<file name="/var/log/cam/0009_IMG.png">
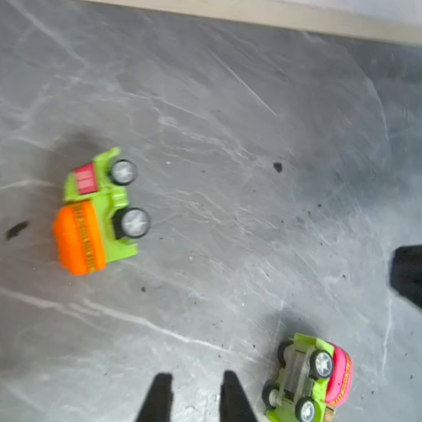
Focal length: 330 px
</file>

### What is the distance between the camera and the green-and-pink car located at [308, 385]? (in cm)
Along the camera's viewing axis, the green-and-pink car located at [308, 385] is 17.2 centimeters out.

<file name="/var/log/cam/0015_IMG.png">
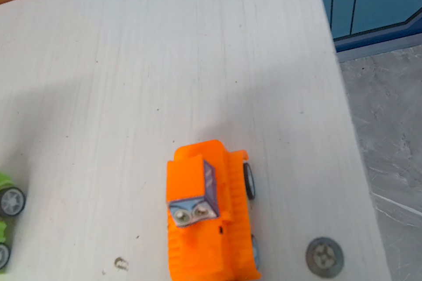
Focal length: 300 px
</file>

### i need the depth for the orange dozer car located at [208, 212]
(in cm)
The orange dozer car located at [208, 212] lies at roughly 8.8 centimeters from the camera.

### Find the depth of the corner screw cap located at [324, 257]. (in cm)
The depth of the corner screw cap located at [324, 257] is 9.8 centimeters.

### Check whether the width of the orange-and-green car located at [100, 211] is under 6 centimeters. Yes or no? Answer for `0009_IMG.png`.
Yes.

